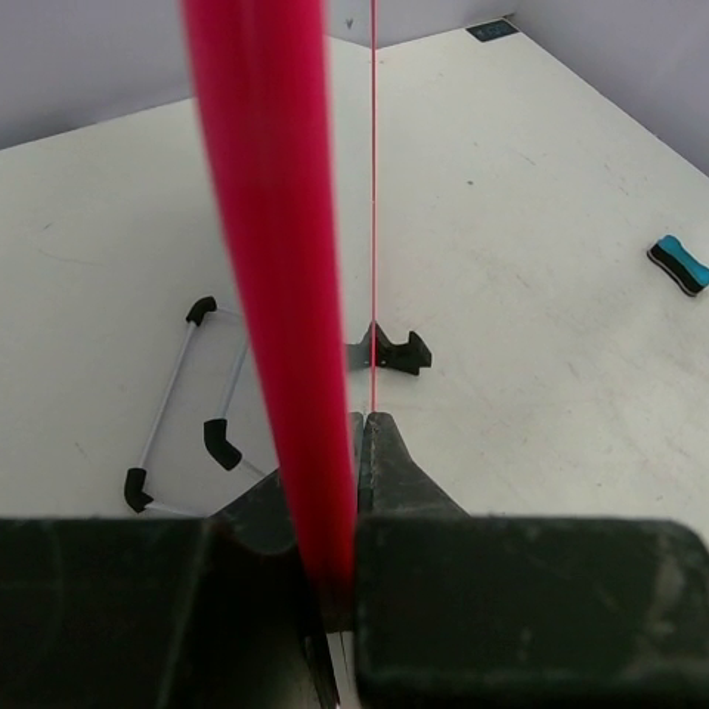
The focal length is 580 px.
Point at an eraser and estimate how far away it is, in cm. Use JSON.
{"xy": [693, 276], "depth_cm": 63.1}
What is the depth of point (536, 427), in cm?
46.5
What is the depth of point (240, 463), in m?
0.368
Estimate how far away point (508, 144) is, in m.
0.691
